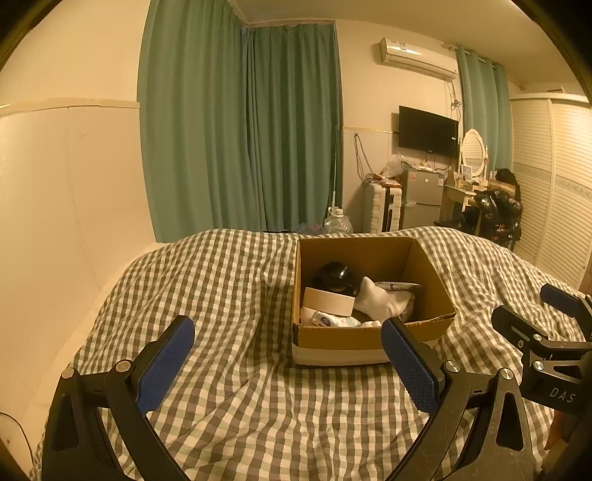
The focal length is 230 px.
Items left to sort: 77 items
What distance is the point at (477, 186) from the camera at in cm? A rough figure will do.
about 140 cm
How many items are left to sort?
There are 77 items left to sort.
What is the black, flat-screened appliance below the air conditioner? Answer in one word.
Television
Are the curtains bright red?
No, the curtains are green.
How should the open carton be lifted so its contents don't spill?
Keep it level and upright.
